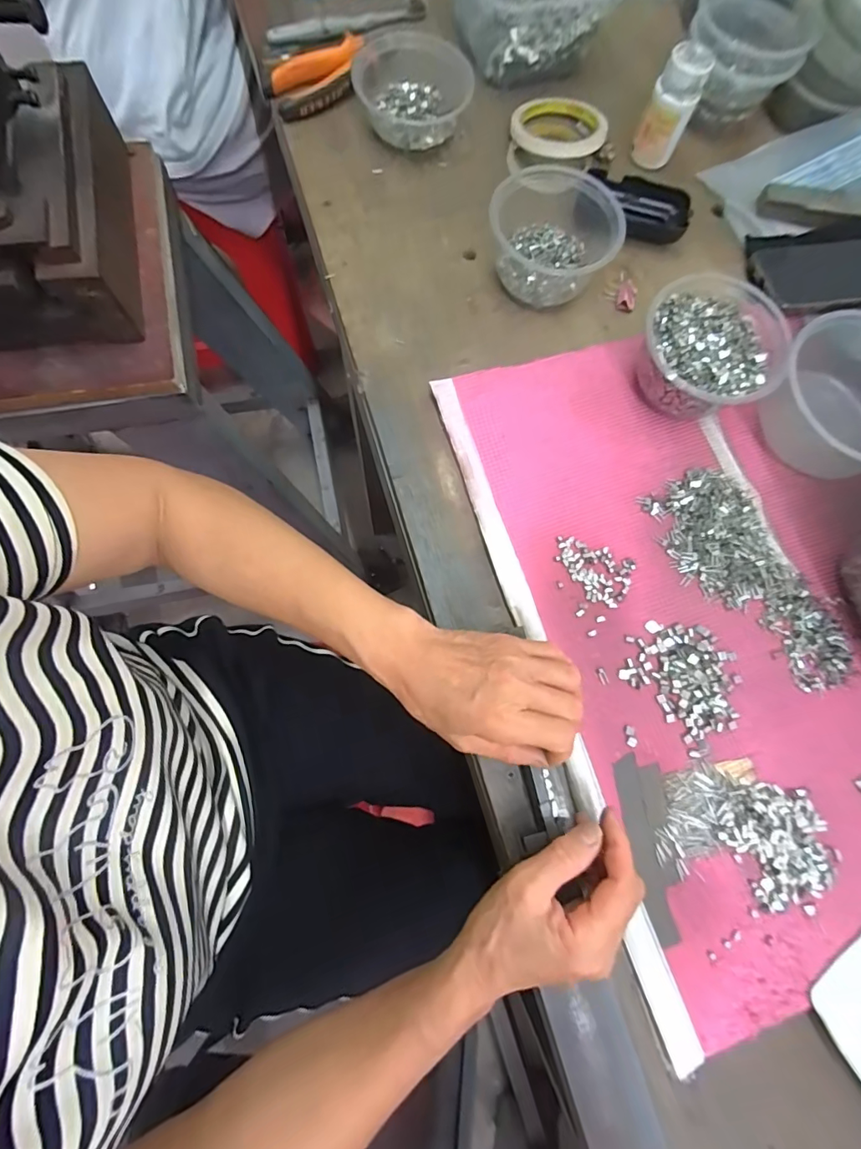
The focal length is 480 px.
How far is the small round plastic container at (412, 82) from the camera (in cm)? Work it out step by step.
Opposite edges: (351, 80), (475, 80)
True size ≈ 12.6 cm
Size in the image = 475 - 351 = 124 px
Depth = focal length * true size / size in the image = 480 * 12.6 / 124 = 48.8 cm
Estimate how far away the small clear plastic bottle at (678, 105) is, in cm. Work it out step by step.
Opposite edges: (701, 44), (639, 167)
True size ≈ 13.5 cm
Size in the image = sqrt((701 - 639)^2 + (167 - 44)^2) = 138 px
Depth = focal length * true size / size in the image = 480 * 13.5 / 138 = 47.0 cm
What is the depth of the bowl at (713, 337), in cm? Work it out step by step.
Opposite edges: (641, 346), (790, 346)
True size ≈ 12.8 cm
Size in the image = 790 - 641 = 149 px
Depth = focal length * true size / size in the image = 480 * 12.8 / 149 = 41.2 cm
